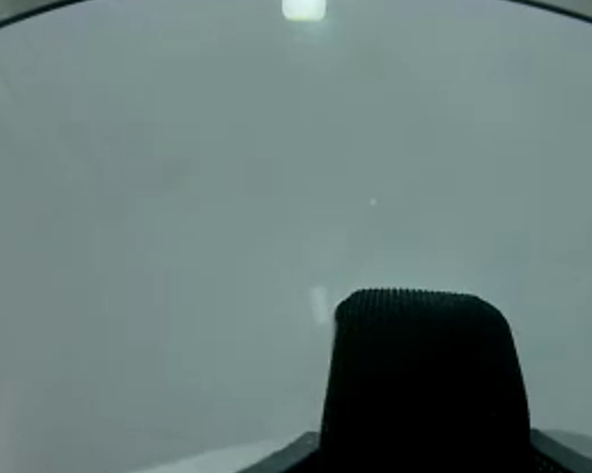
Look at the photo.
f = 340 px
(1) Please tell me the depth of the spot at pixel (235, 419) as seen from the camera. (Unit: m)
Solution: Approx. 0.106m.
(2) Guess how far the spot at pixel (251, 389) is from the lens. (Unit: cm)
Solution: Approx. 11.0cm.
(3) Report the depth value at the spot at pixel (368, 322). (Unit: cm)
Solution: Approx. 10.2cm.
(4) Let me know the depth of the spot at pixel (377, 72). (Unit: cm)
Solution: Approx. 20.9cm.
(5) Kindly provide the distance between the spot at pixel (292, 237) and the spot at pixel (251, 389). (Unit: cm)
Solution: Approx. 5.9cm.
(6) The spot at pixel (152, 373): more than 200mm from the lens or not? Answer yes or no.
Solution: No.
